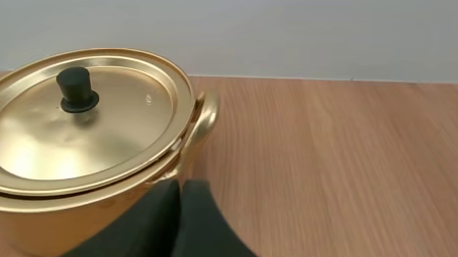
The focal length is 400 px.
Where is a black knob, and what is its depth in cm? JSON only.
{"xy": [74, 82], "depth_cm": 26.5}
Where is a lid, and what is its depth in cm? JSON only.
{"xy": [74, 121], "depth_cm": 26.9}
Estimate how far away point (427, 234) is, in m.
0.285
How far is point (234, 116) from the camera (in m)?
0.417
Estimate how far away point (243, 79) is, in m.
0.492
